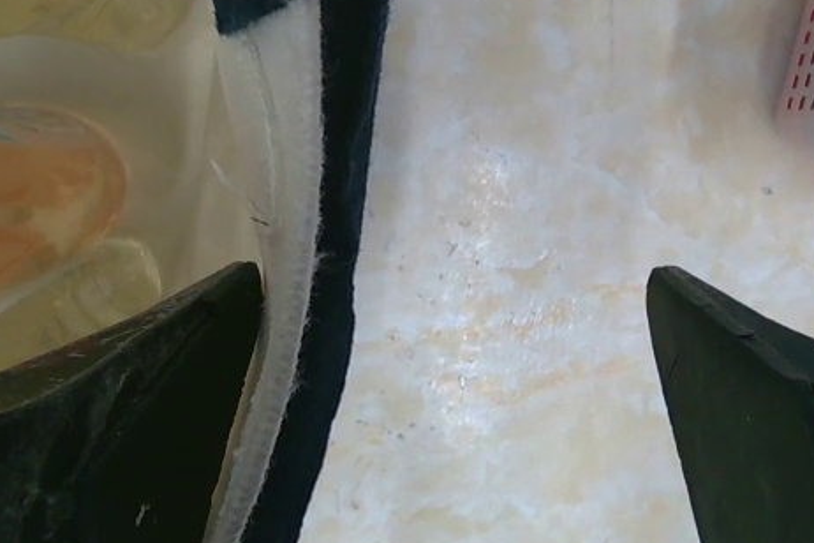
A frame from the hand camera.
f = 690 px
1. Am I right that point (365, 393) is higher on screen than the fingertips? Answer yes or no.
No.
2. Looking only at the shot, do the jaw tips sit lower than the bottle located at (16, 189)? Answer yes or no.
Yes.
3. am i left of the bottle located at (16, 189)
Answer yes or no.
no
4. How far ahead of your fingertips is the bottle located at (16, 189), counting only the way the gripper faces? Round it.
3 centimeters forward.
